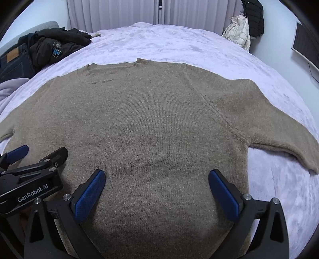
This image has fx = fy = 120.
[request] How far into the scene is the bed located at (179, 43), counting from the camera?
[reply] 33.7 centimeters
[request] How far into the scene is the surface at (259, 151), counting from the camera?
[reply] 10.4 centimeters
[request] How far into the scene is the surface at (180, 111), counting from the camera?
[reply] 14.1 centimeters
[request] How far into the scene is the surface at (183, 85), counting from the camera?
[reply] 17.5 centimeters
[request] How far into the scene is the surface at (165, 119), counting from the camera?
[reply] 13.3 centimeters
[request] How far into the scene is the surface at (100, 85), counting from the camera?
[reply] 18.9 centimeters
